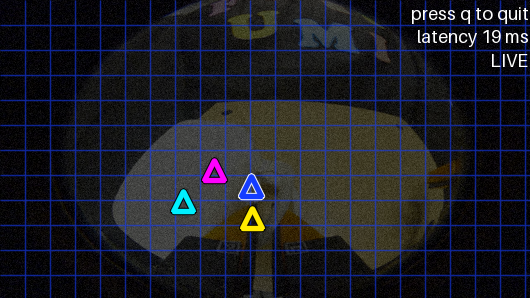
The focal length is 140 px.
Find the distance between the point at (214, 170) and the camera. 5.7 in
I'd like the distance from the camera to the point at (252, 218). 4.1 in
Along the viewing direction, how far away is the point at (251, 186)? 6.4 in
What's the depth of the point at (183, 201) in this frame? 4.5 in
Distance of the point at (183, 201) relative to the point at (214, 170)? 2.2 in
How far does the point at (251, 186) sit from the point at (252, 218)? 2.4 in
